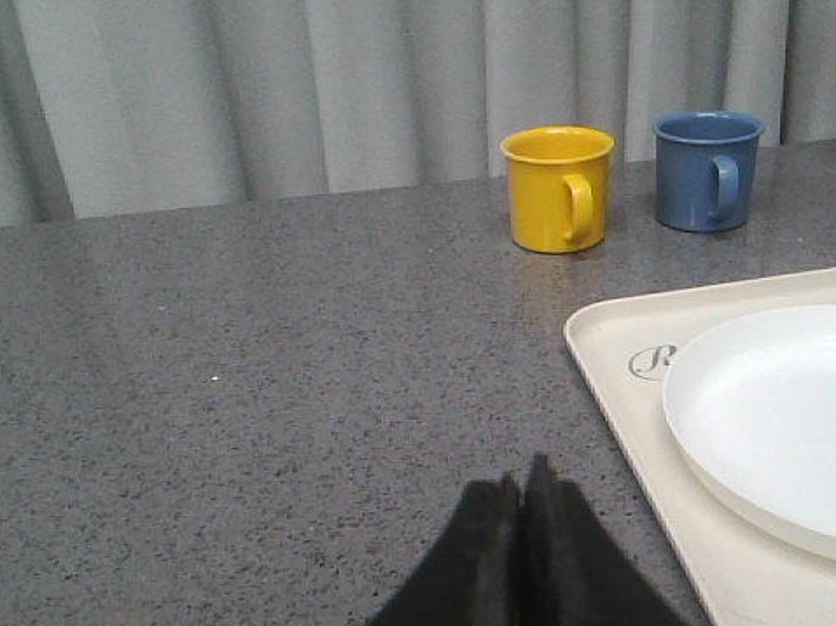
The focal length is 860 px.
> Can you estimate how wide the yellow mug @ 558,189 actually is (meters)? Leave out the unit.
0.069
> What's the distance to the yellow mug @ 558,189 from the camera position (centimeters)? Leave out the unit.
56.2
